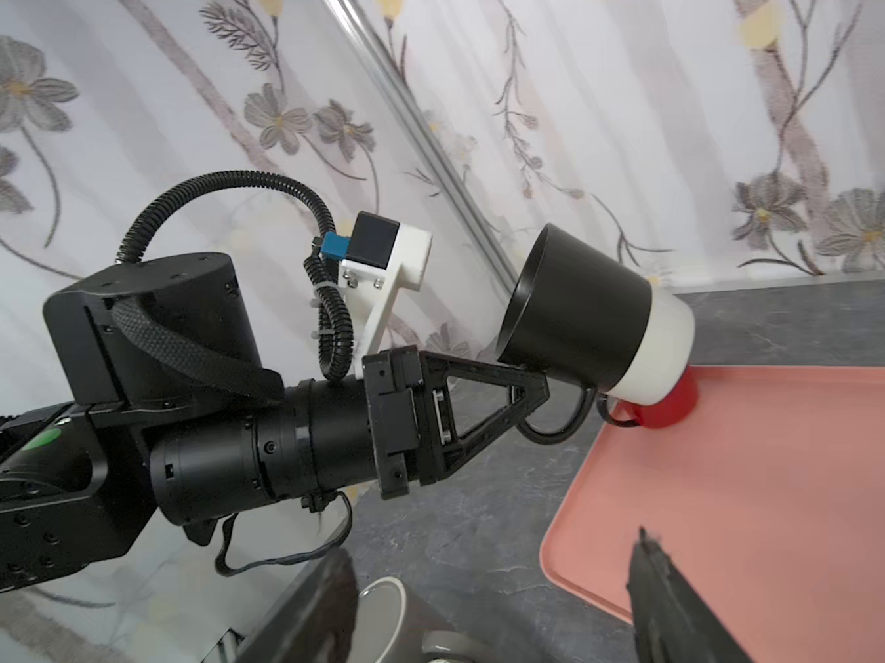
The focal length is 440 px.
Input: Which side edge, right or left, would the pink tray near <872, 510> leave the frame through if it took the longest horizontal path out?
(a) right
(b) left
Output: b
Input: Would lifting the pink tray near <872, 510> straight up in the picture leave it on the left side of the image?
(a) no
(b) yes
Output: a
